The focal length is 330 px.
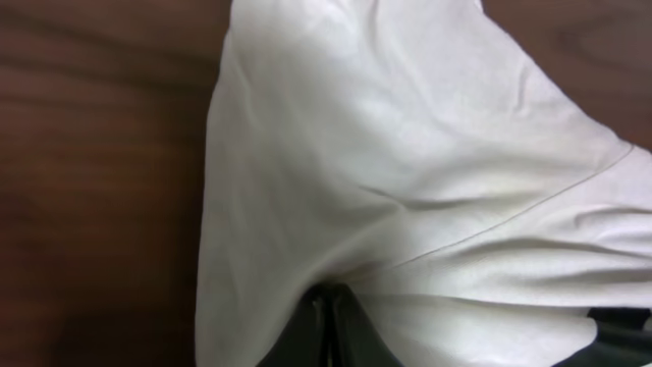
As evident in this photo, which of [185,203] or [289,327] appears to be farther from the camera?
[185,203]

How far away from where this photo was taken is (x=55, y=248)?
0.293 feet

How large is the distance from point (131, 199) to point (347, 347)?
0.254 feet

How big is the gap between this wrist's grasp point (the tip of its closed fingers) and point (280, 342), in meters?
0.034

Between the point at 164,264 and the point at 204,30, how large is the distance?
8.9 centimetres

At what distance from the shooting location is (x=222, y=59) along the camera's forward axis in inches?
4.88

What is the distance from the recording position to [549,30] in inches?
8.13

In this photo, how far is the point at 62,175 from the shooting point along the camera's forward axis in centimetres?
9.5

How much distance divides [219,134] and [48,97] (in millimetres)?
52

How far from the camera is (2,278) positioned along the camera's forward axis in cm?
8.4

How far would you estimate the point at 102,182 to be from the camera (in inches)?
3.83

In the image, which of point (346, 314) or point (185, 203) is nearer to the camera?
point (346, 314)

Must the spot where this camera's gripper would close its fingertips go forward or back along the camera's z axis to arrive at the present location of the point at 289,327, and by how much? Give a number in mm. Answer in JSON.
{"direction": "back", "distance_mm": 28}

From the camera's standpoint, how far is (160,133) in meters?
0.108

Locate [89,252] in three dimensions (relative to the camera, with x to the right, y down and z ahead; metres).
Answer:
(-0.067, 0.019, 0.091)

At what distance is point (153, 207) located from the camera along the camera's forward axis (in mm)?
99

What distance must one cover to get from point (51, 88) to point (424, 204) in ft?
0.457

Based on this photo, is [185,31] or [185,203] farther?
[185,31]

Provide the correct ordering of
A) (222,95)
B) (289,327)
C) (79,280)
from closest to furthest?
(289,327) < (79,280) < (222,95)

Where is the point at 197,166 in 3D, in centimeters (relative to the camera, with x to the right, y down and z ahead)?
(-4.3, -0.6, 10.9)

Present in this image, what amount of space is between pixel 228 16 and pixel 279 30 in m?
0.023

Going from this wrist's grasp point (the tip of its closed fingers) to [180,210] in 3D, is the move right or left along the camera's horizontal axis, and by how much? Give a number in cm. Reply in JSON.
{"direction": "left", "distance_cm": 4.5}

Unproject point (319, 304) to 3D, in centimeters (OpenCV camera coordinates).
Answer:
(-0.2, 2.9, 7.9)

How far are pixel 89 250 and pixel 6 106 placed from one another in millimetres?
50

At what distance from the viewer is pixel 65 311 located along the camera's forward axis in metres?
0.086

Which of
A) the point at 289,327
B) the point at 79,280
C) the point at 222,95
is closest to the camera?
the point at 289,327

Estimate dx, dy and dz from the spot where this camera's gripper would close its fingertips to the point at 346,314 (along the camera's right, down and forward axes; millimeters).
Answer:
(5, -5, -23)
